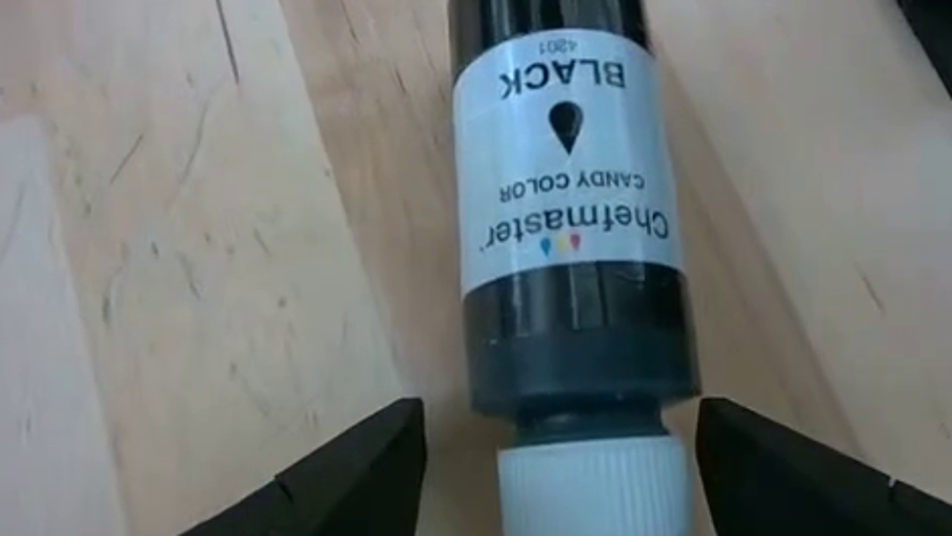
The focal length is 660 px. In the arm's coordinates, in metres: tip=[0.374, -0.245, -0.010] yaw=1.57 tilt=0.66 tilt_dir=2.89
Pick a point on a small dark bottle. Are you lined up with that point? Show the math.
Small dark bottle: at (583, 359)
Where the gripper would land, going straight down: (565, 422)
Error right in the picture ≈ -0.005 m (measured parallel to the ground, though from here the point appears right of the landing spot)
Error up in the picture ≈ 0.005 m
Picture right, in the arm's axes = (cos(yaw), sin(yaw)) = (cos(1.57), sin(1.57)) = (0.001, 1.000)
Picture up, in the arm's axes = (-sin(yaw), cos(yaw)) = (-1.000, 0.001)
Move = error right · picture right + error up · picture up = -0.005 · (0.001, 1.000) + 0.005 · (-1.000, 0.001) = (-0.005, -0.005) m
Target = tip + move = (0.374, -0.245) + (-0.005, -0.005) = (0.369, -0.250) m
Length of the move = √((-0.005)² + (-0.005)²) = 0.007 m
Lined up (within 0.02 m)? 0.007 < 0.02, so yes
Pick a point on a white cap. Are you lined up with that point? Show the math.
White cap: at (595, 494)
Where the gripper would land, going straight down: (565, 422)
Error right in the picture ≈ -0.003 m
Error up in the picture ≈ -0.012 m
Picture right, in the arm's axes = (cos(yaw), sin(yaw)) = (cos(1.57), sin(1.57)) = (0.001, 1.000)
Picture up, in the arm's axes = (-sin(yaw), cos(yaw)) = (-1.000, 0.001)
Move = error right · picture right + error up · picture up = -0.003 · (0.001, 1.000) + (-0.012) · (-1.000, 0.001) = (0.012, -0.003) m
Target = tip + move = (0.374, -0.245) + (0.012, -0.003) = (0.386, -0.248) m
Length of the move = √(0.012² + (-0.003)²) = 0.012 m
Lined up (within 0.02 m)? 0.012 < 0.02, so yes
